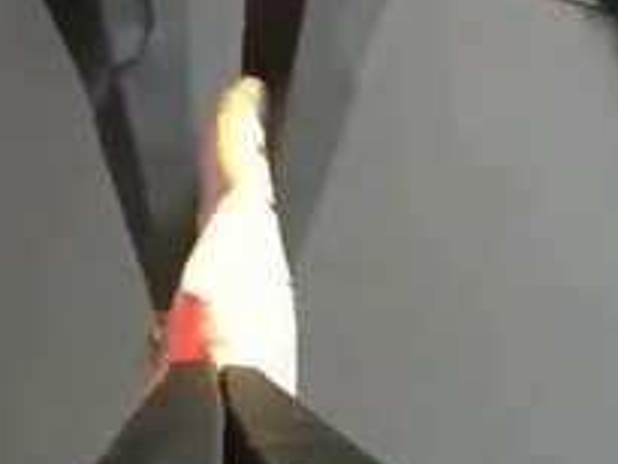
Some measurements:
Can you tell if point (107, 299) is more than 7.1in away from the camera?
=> yep
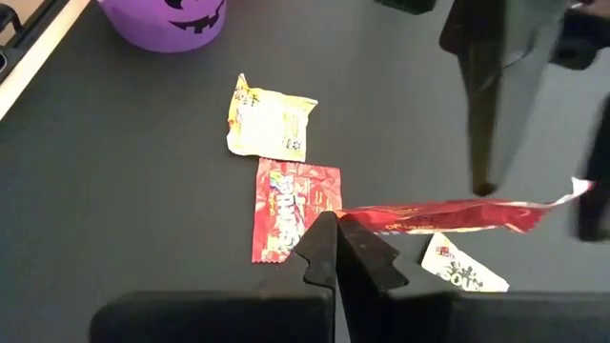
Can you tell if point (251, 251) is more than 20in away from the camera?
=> nope
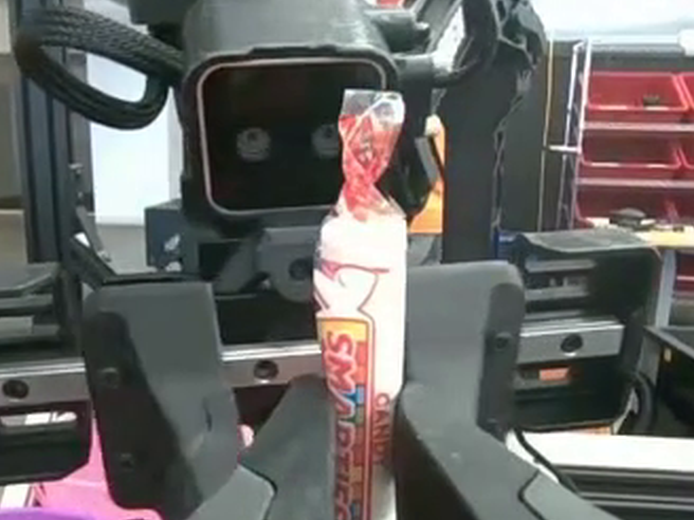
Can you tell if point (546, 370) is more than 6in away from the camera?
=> yep
